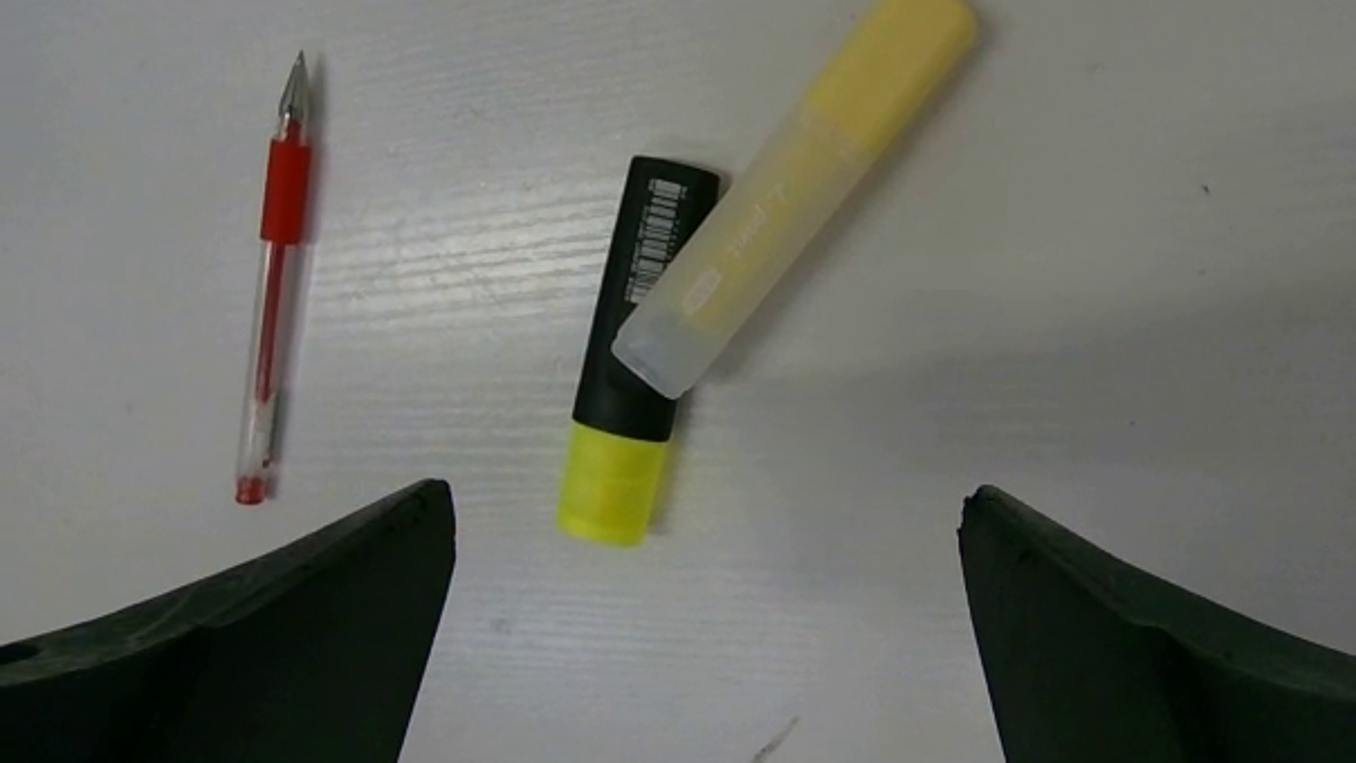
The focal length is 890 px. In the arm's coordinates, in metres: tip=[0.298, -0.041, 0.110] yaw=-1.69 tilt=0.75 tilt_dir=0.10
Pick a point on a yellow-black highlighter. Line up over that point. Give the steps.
Yellow-black highlighter: pixel (631, 431)
Going straight down, the gripper lands at: (788, 410)
Error right in the image ≈ -0.040 m
Error up in the image ≈ -0.005 m
Image right, in the arm's axes = (cos(yaw), sin(yaw)) = (cos(-1.69), sin(-1.69)) = (-0.119, -0.993)
Image up, in the arm's axes = (-sin(yaw), cos(yaw)) = (0.993, -0.119)
Move = error right · image right + error up · image up = -0.040 · (-0.119, -0.993) + (-0.005) · (0.993, -0.119) = (0.000, 0.040) m
Goal = tip + move = (0.298, -0.041) + (0.000, 0.040) = (0.298, -0.001) m
Distance to move = √(0.000² + 0.040²) = 0.040 m
Already lined up (within 0.02 m)? 0.040 ≥ 0.02, so no
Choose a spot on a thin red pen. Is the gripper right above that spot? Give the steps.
Thin red pen: pixel (272, 308)
Going straight down, the gripper lands at: (788, 410)
Error right in the image ≈ -0.155 m
Error up in the image ≈ 0.027 m
Image right, in the arm's axes = (cos(yaw), sin(yaw)) = (cos(-1.69), sin(-1.69)) = (-0.119, -0.993)
Image up, in the arm's axes = (-sin(yaw), cos(yaw)) = (0.993, -0.119)
Move = error right · image right + error up · image up = -0.155 · (-0.119, -0.993) + 0.027 · (0.993, -0.119) = (0.045, 0.151) m
Goal = tip + move = (0.298, -0.041) + (0.045, 0.151) = (0.343, 0.110) m
Distance to move = √(0.045² + 0.151²) = 0.158 m
Lined up (within 0.02 m)? 0.158 ≥ 0.02, so no
